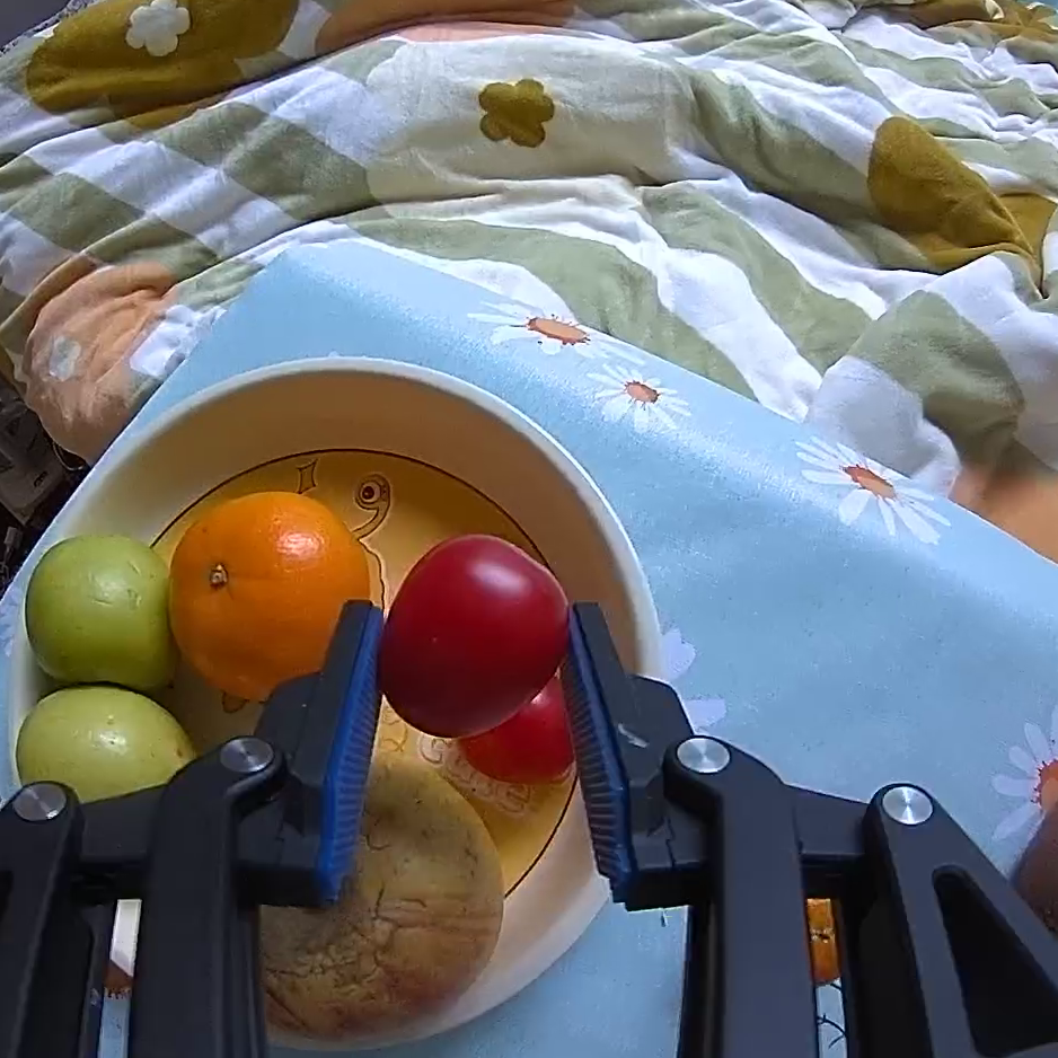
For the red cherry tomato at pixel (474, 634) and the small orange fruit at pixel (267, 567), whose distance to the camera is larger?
The small orange fruit.

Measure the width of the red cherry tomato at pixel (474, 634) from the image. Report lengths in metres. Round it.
Approx. 0.04 metres.

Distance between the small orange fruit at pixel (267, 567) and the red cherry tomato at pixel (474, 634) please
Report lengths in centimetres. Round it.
Approx. 8 centimetres.

